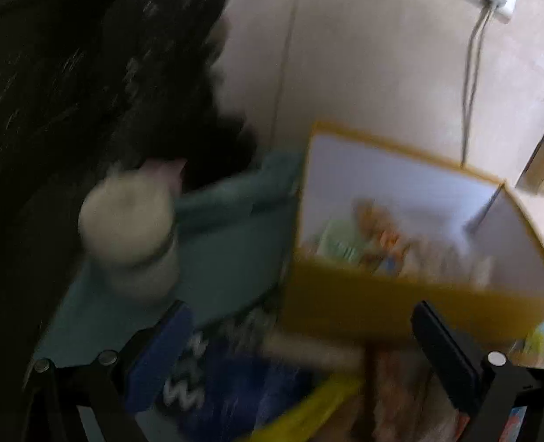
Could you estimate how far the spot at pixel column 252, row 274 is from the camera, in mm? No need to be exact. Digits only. 293
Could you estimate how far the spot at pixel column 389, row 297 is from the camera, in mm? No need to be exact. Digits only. 171
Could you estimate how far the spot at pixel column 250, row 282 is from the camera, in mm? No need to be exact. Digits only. 286
